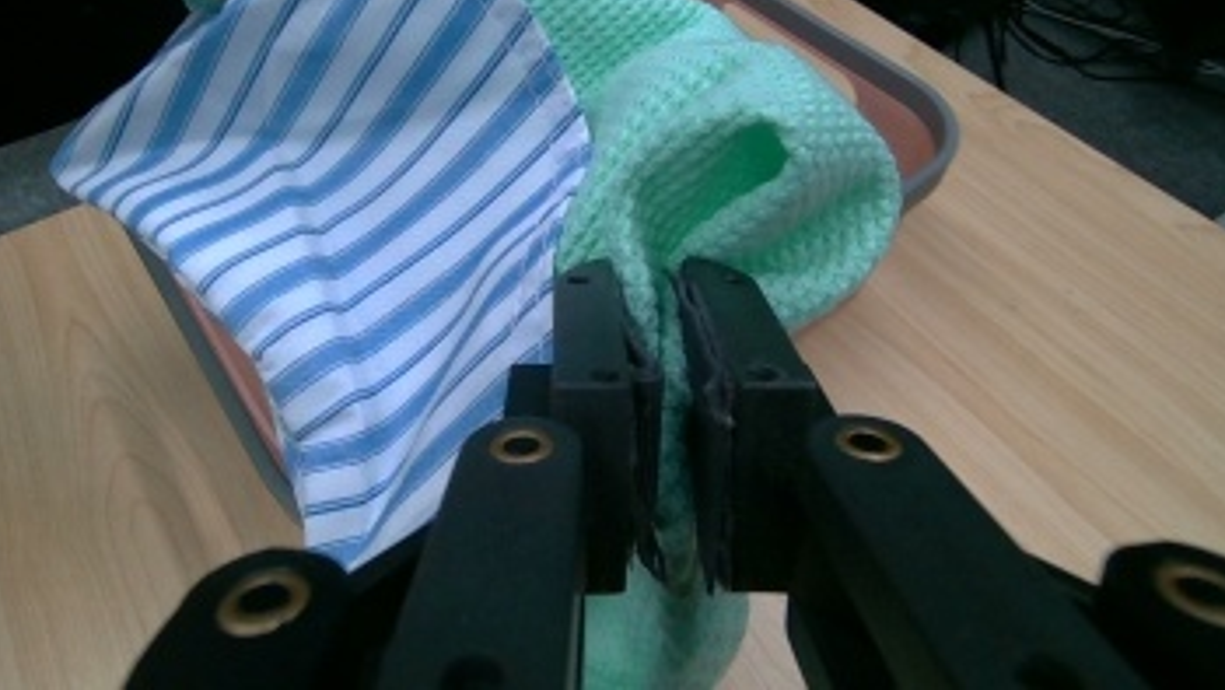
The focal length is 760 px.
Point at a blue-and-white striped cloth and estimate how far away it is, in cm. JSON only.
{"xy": [337, 148], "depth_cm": 12.2}
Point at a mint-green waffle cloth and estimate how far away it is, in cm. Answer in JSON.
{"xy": [740, 173], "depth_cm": 9.5}
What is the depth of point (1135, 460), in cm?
29.7
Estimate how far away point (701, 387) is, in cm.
8.0
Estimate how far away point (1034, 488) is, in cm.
28.8
